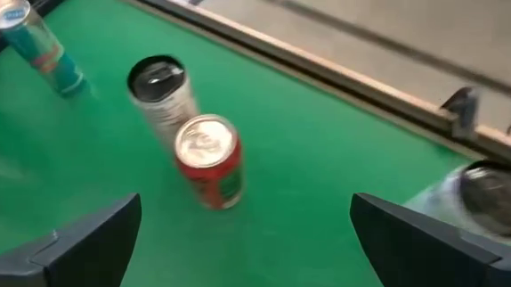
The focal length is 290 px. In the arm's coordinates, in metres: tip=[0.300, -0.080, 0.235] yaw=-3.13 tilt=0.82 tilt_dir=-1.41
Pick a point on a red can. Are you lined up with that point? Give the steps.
Red can: pixel (207, 142)
Spot straight below the gripper: (268, 273)
Gap right in the image ≈ -0.046 m
Gap up in the image ≈ 0.101 m
Image right, in the arm's axes = (cos(yaw), sin(yaw)) = (cos(-3.13), sin(-3.13)) = (-1.000, -0.012)
Image up, in the arm's axes = (-sin(yaw), cos(yaw)) = (0.012, -1.000)
Move = gap right * image right + gap up * image up = -0.046 * (-1.000, -0.012) + 0.101 * (0.012, -1.000) = (0.047, -0.100) m
New position = tip + move = (0.300, -0.080) + (0.047, -0.100) = (0.347, -0.180) m
Distance to move = sqrt(0.047^2 + (-0.100)^2) = 0.110 m
Lined up (within 0.02 m)? 0.110 >= 0.02, so no
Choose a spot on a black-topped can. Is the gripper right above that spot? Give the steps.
Black-topped can: pixel (158, 84)
Spot straight below the gripper: (268, 273)
Gap right in the image ≈ -0.085 m
Gap up in the image ≈ 0.146 m
Image right, in the arm's axes = (cos(yaw), sin(yaw)) = (cos(-3.13), sin(-3.13)) = (-1.000, -0.012)
Image up, in the arm's axes = (-sin(yaw), cos(yaw)) = (0.012, -1.000)
Move = gap right * image right + gap up * image up = -0.085 * (-1.000, -0.012) + 0.146 * (0.012, -1.000) = (0.087, -0.145) m
New position = tip + move = (0.300, -0.080) + (0.087, -0.145) = (0.387, -0.225) m
Distance to move = sqrt(0.087^2 + (-0.145)^2) = 0.169 m
Lined up (within 0.02 m)? 0.169 >= 0.02, so no
